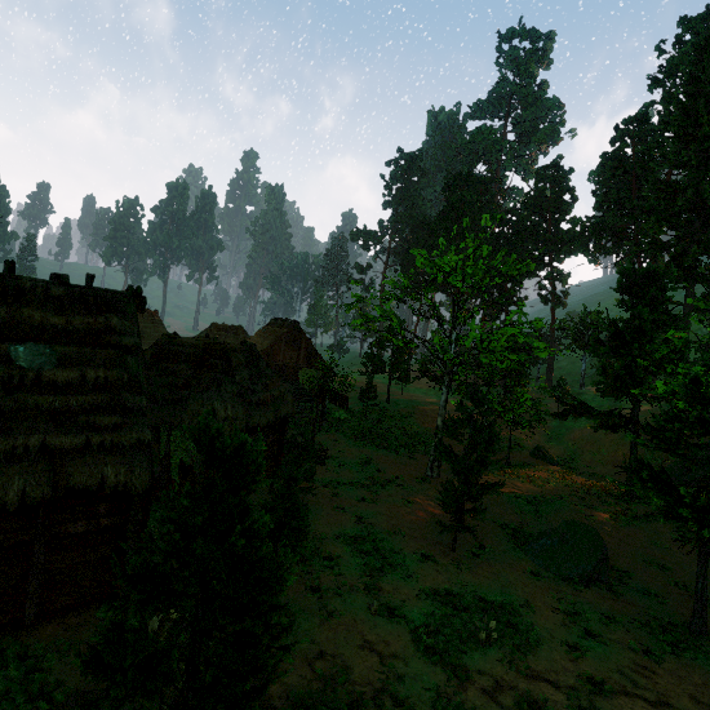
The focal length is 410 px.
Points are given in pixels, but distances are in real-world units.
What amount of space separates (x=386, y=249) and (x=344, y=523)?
58090 mm

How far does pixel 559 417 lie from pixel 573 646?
15891mm

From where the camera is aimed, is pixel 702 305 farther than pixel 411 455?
No

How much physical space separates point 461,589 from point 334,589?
428 centimetres

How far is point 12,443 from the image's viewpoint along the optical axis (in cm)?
884

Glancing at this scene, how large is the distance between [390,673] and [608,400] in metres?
39.6

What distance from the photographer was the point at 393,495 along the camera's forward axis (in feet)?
70.8

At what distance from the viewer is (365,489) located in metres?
21.8

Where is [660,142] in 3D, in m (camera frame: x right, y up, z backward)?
(31.77, 22.24, -43.44)

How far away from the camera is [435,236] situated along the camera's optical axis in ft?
191

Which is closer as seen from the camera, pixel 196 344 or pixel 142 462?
pixel 142 462

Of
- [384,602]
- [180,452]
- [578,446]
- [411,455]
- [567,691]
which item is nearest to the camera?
[567,691]

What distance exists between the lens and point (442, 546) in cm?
1678

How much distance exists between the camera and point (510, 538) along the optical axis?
18088 mm

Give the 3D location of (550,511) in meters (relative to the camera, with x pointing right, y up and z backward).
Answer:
(9.30, -7.46, -20.59)

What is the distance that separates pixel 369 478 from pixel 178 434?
1121 cm

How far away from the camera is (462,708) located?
31.4 feet

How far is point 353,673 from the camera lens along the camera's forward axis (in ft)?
33.1

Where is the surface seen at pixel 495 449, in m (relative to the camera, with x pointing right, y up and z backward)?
(5.98, -4.05, -18.29)

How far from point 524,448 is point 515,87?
2565 inches

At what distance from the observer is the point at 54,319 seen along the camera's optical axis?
1115 cm

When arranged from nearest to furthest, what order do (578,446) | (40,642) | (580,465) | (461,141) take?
1. (40,642)
2. (580,465)
3. (578,446)
4. (461,141)

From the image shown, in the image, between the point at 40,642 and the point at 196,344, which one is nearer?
the point at 40,642
